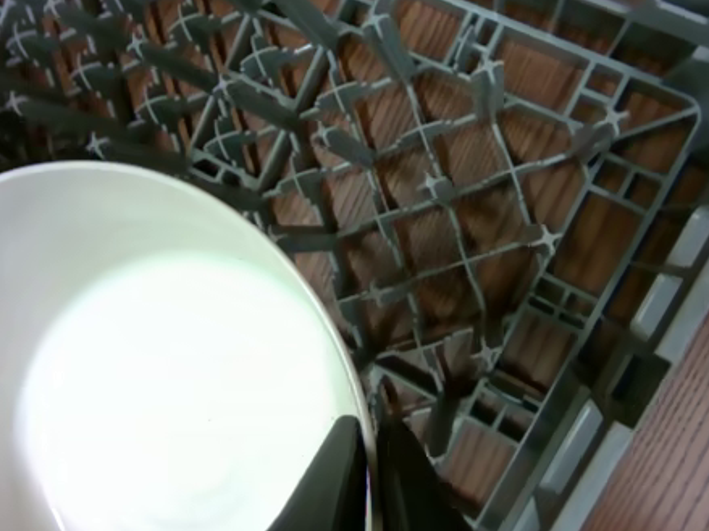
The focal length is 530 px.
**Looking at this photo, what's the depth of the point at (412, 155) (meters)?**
0.307 m

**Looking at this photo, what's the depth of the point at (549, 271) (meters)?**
0.289 m

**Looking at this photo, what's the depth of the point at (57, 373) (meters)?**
0.135 m

